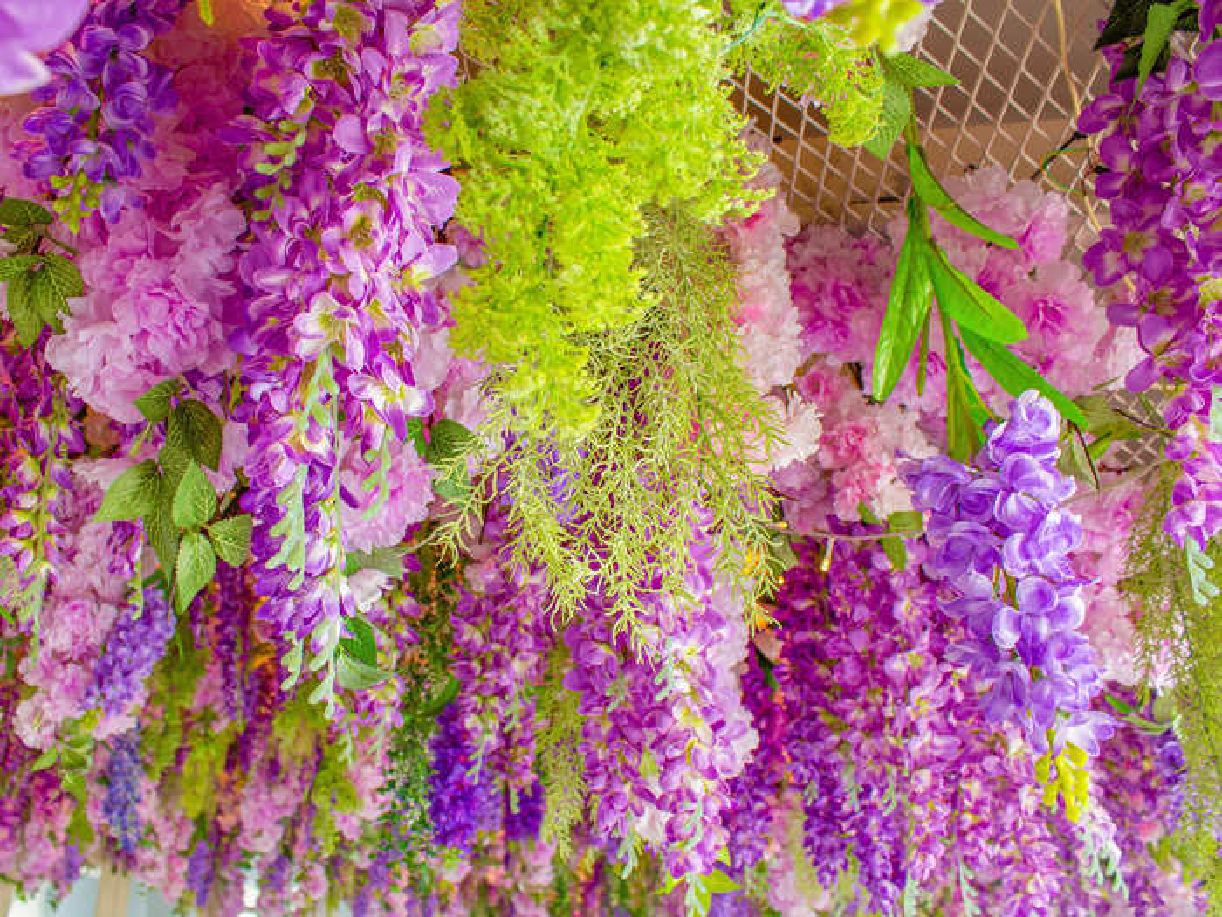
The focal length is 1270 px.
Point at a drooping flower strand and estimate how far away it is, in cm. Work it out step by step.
Location: (1168, 254)
Opposite edges: (1200, 547), (1205, 7)
Apparent span = √((1205 − 1200)² + (547 − 7)²) = 540 px
Actual span ≈ 41.6 cm
Distance = focal length × actual span ÷ apparent span = 1270 × 41.6 ÷ 540 = 97.8 cm
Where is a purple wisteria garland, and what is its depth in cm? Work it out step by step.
Location: (1016, 584)
Opposite edges: (988, 434), (1072, 814)
Apparent span = √((1072 − 988)² + (814 − 434)²) = 389 px
Actual span ≈ 27.0 cm
Distance = focal length × actual span ÷ apparent span = 1270 × 27.0 ÷ 389 = 88.1 cm
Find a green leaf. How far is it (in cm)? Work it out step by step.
Location: (901, 317)
Opposite edges: (882, 400), (917, 233)
Apparent span = √((917 − 882)² + (400 − 233)²) = 171 px
Actual span ≈ 15.2 cm
Distance = focal length × actual span ÷ apparent span = 1270 × 15.2 ÷ 171 = 112.9 cm
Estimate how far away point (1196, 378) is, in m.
0.952
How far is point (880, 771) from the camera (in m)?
1.465
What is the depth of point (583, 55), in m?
0.735
